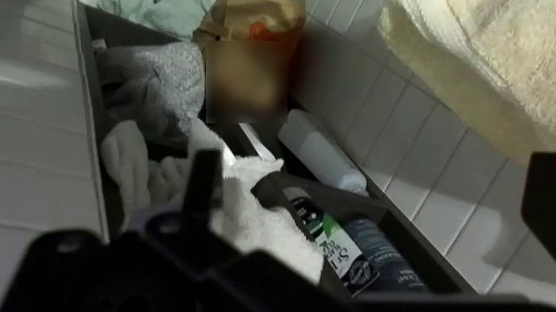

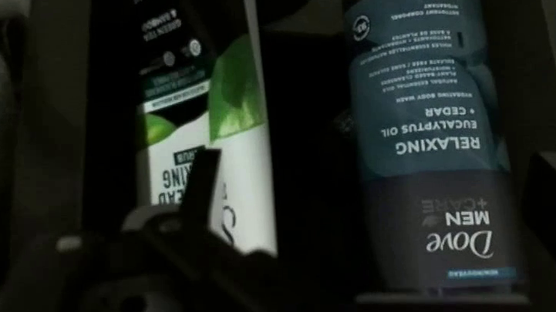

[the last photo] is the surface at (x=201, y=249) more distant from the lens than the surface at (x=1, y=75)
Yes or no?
no
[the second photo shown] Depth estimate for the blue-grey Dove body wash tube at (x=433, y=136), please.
225 mm
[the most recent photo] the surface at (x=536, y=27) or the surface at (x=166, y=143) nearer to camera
the surface at (x=166, y=143)
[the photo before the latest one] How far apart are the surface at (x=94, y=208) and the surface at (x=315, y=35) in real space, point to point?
794 mm
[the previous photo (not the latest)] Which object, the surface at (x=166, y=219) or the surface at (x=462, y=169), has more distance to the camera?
the surface at (x=462, y=169)
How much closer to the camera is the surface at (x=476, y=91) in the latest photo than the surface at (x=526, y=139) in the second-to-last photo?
190 mm
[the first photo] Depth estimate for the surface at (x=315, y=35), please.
1100 mm
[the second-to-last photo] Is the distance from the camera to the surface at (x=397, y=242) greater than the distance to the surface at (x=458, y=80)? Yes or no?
yes
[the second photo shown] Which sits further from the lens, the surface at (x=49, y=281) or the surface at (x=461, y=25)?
the surface at (x=461, y=25)
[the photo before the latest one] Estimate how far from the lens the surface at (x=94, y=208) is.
382 mm
